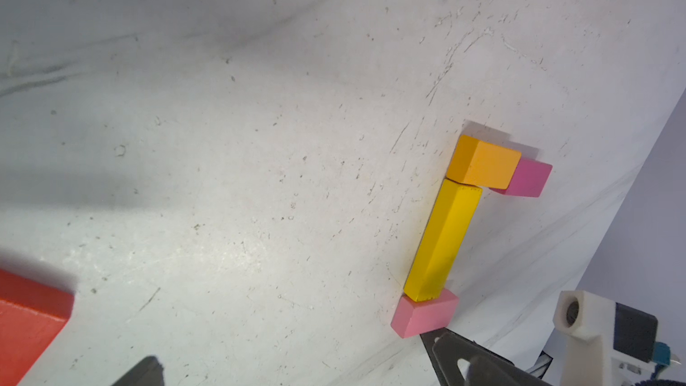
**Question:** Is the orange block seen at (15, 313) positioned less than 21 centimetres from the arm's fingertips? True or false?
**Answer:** true

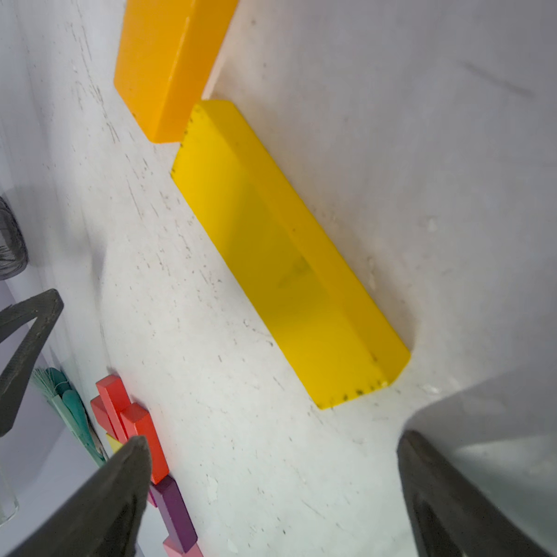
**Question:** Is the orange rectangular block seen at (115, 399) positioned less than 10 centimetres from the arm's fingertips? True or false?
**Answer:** false

